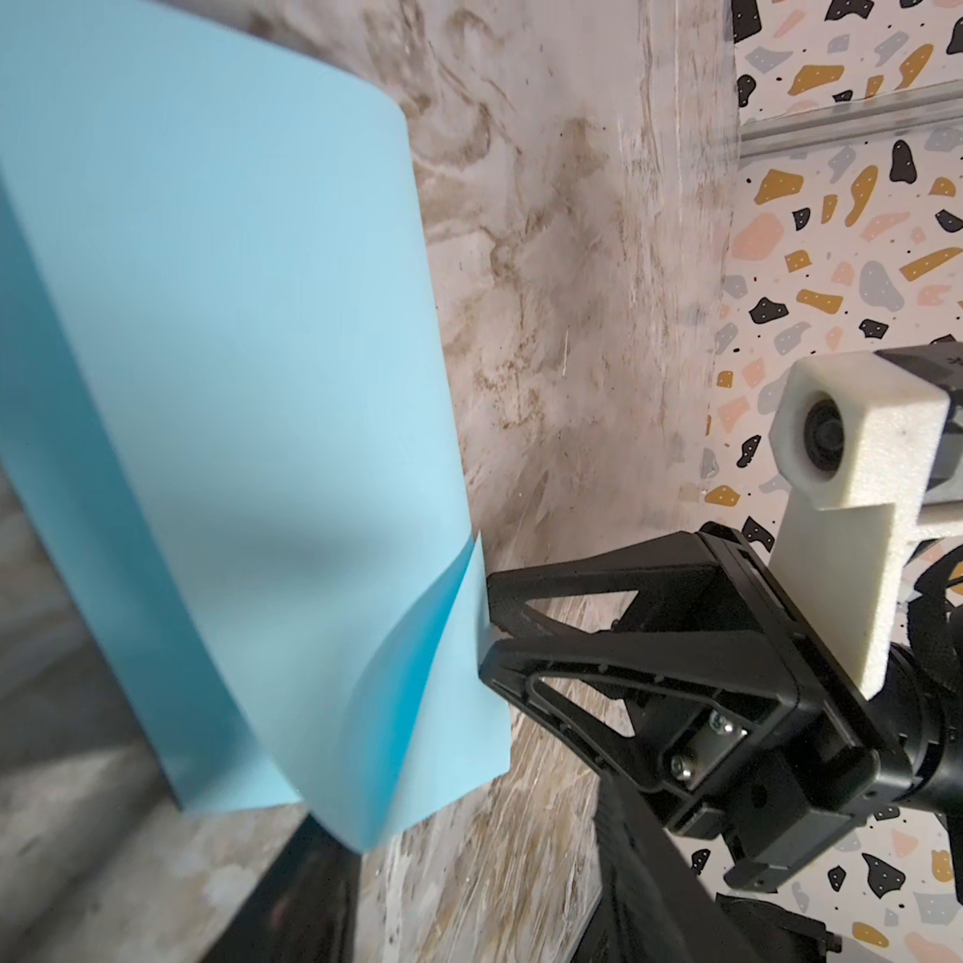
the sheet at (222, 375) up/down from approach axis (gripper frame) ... 2.6 inches up
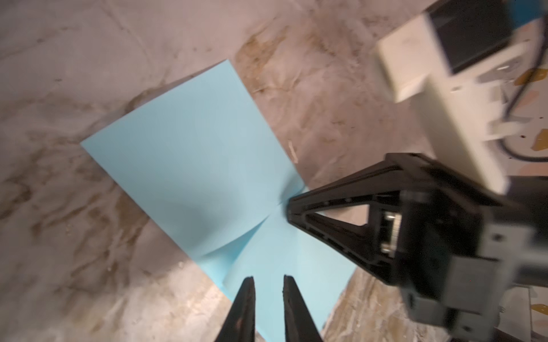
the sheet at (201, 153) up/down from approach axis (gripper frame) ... 1.8 inches up
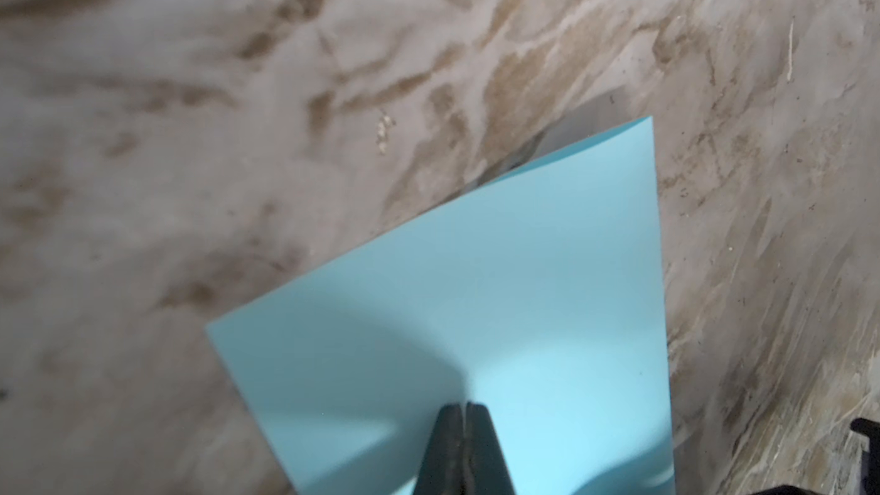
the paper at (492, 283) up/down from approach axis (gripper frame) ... 1.1 inches up
